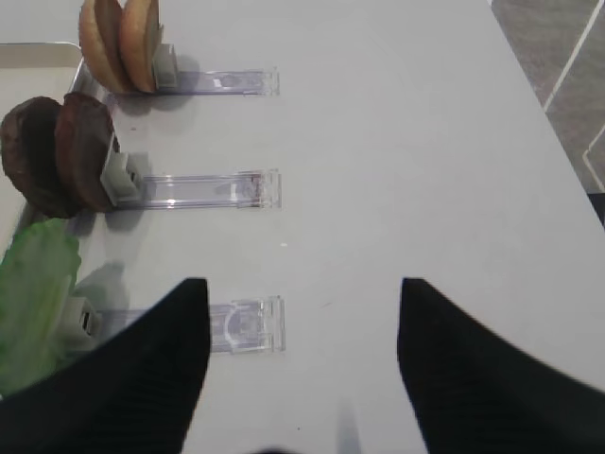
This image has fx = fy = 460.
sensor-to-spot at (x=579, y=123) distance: 64 inches
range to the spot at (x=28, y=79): 17 inches
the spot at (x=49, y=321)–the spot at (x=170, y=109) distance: 10 inches
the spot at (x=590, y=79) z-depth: 70 inches
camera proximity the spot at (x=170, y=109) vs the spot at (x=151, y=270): the spot at (x=151, y=270)
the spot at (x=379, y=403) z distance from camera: 11 inches
